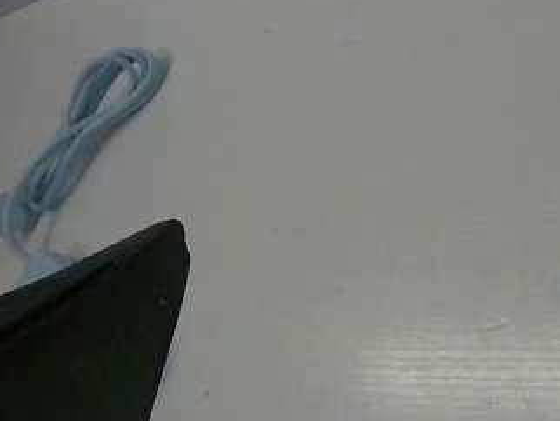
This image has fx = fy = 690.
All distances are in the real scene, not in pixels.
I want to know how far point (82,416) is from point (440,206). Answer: 11.6 in
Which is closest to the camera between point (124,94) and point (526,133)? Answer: point (526,133)
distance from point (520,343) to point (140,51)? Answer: 16.5 in
